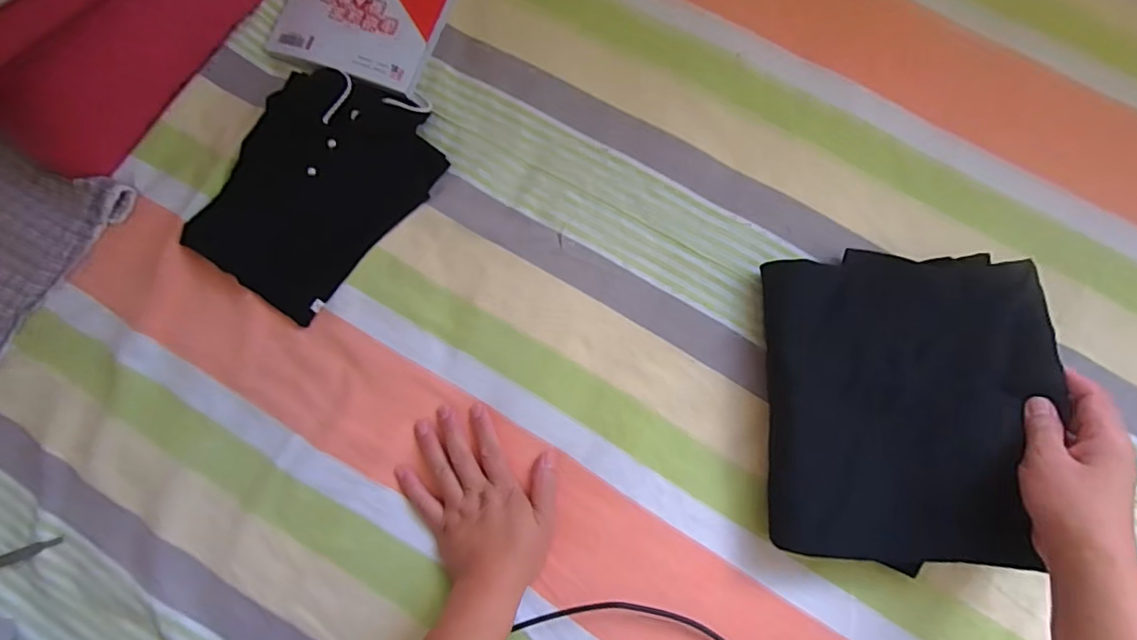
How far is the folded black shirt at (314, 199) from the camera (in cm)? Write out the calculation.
Edge pixels: (400, 94), (259, 297)
Physical size ≈ 24.5 cm
Size in pixels = sqrt((400 - 259)^2 + (297 - 94)^2) = 247 px
Focal length ≈ 540 px
Distance from the camera = focal length * physical size / size in pixels = 540 * 24.5 / 247 = 53.6 cm
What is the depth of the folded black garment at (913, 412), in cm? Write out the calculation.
Edge pixels: (913, 259), (913, 576)
Physical size ≈ 26.4 cm
Size in pixels = 576 - 259 = 317 px
Distance from the camera = focal length * physical size / size in pixels = 540 * 26.4 / 317 = 45.0 cm
